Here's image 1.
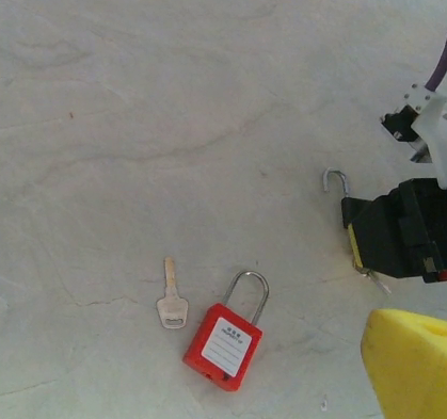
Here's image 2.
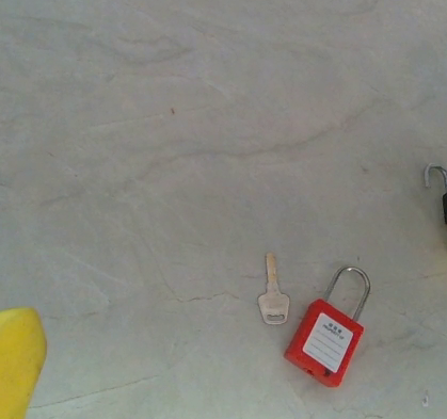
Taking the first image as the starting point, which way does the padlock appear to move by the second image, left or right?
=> Right.
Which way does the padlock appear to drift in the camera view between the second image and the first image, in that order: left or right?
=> Left.
